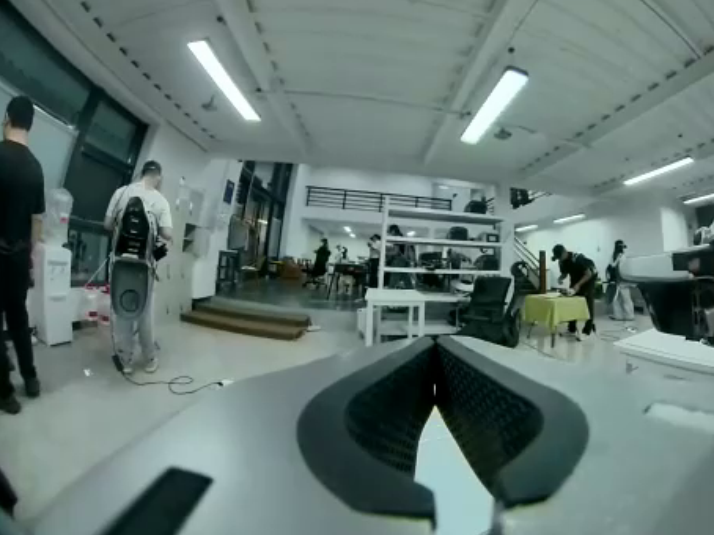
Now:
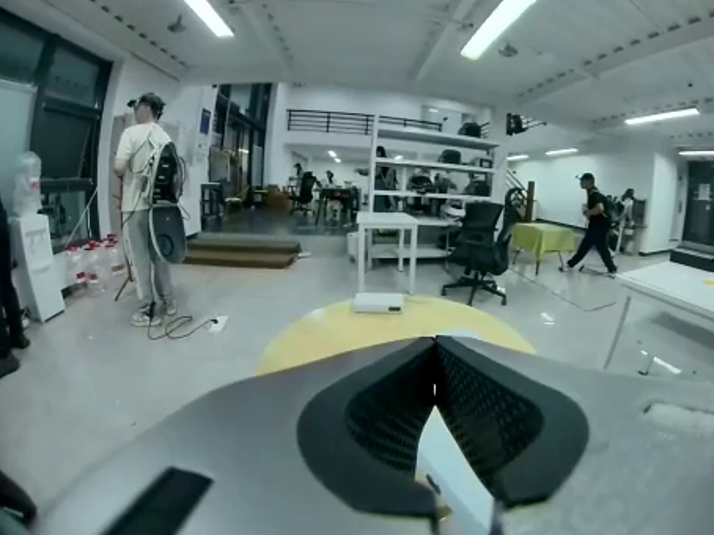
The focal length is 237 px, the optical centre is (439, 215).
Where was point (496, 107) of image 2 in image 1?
[500, 183]
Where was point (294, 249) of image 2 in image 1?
[304, 322]
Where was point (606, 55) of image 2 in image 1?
[595, 125]
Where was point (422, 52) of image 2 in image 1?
[427, 138]
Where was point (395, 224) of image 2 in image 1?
[404, 301]
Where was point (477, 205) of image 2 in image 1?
[486, 279]
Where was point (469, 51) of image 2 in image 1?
[468, 137]
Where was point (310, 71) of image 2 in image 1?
[328, 155]
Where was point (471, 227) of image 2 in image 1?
[480, 302]
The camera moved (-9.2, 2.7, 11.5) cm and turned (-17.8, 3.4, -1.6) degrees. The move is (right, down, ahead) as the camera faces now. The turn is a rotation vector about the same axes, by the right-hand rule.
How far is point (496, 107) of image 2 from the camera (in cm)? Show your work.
Same point in image 1: (500, 183)
Lens distortion: small
Corrected for the turn = (500, 183) rotated by (17.8, -3.4, 1.6) degrees = (492, 105)
Shift in x = 492 − 496 = -4 px, too small to triangulate
Estimated depth ≈ 418.5 cm
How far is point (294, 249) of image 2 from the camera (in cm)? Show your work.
Same point in image 1: (304, 322)
Lens distortion: too large to triangulate
Estimated depth ≈ 321.4 cm
